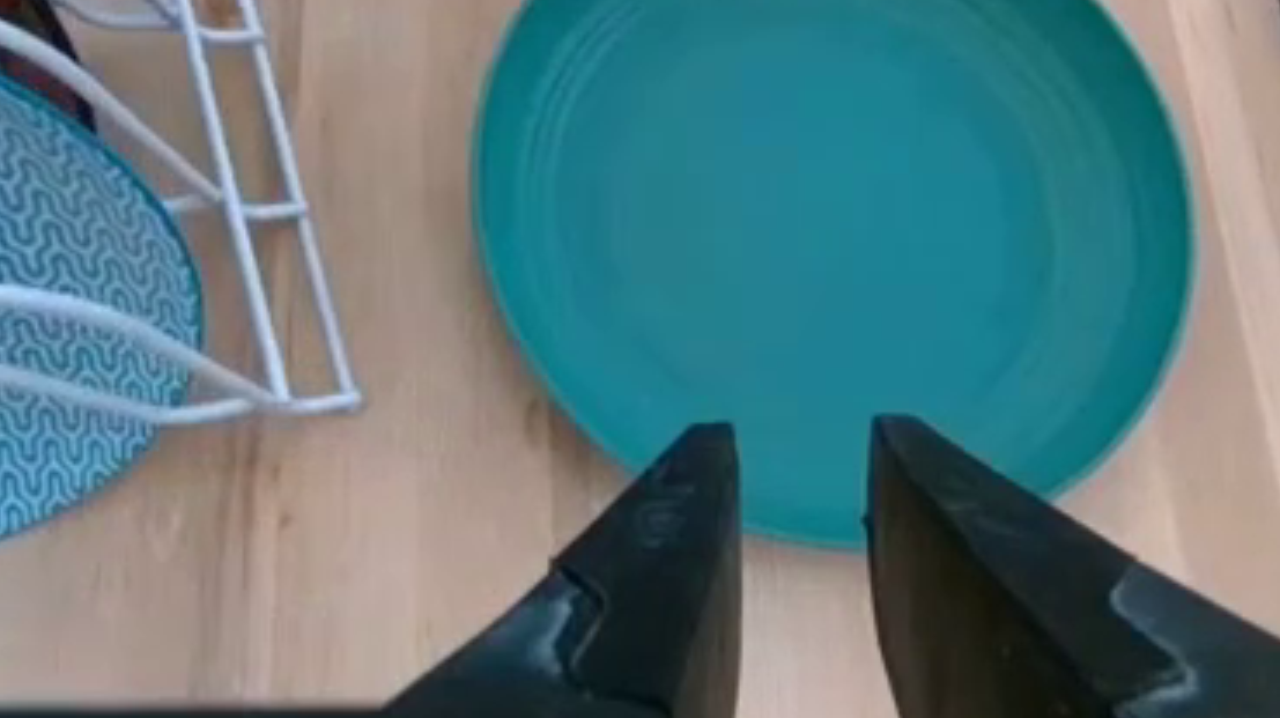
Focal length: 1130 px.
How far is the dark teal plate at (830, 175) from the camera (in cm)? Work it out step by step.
Real span ≈ 25.2 cm
Edge pixels: (493, 289), (1163, 109)
Span in pixels = sqrt((1163 - 493)^2 + (289 - 109)^2) = 694 px
Distance = focal length * real span / span in pixels = 1130 * 25.2 / 694 = 41.0 cm
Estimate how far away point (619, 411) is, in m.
0.373
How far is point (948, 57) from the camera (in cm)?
43.7
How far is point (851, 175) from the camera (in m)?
0.421
